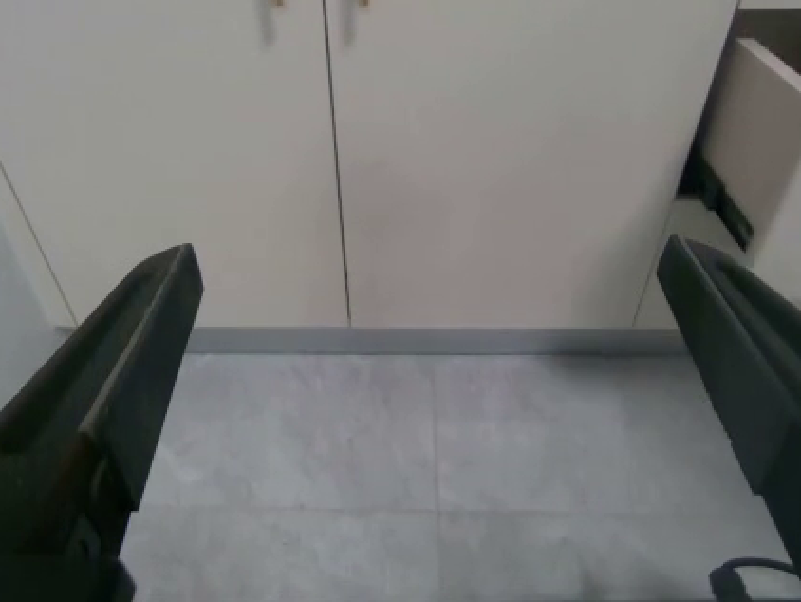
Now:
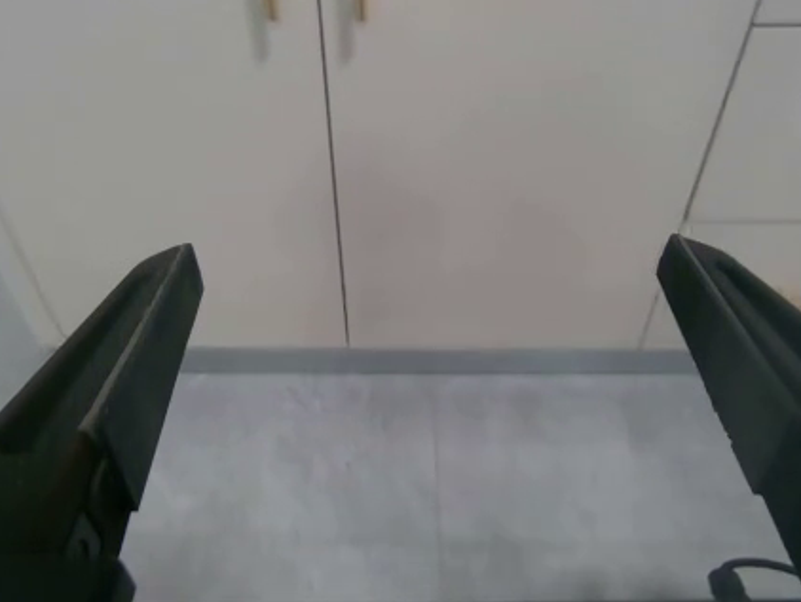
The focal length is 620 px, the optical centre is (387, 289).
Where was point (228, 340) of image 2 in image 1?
[234, 320]
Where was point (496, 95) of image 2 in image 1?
[493, 80]
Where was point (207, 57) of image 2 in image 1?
[215, 42]
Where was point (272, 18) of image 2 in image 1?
[278, 3]
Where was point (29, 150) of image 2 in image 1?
[42, 133]
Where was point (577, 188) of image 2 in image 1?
[572, 171]
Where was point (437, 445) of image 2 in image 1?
[436, 423]
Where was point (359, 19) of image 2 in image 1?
[362, 4]
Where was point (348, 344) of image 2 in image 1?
[350, 323]
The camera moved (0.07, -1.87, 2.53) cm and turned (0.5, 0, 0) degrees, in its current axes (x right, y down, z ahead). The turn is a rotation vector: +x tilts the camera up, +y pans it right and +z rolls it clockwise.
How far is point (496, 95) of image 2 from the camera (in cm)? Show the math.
Same point in image 1: (493, 80)
Lens distortion: small
Corrected for the turn = (493, 80) rotated by (-0.5, 0, 0) degrees = (493, 86)
Shift in y = 86 - 95 = -9 px, too small to triangulate
Estimated depth ≈ 63.2 cm
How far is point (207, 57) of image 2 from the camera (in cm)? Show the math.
Same point in image 1: (215, 42)
Lens distortion: small
Corrected for the turn = (215, 42) rotated by (-0.5, 0, 0) degrees = (216, 48)
Shift in x = 216 - 207 = 9 px, too small to triangulate
Estimated depth ≈ 60.5 cm
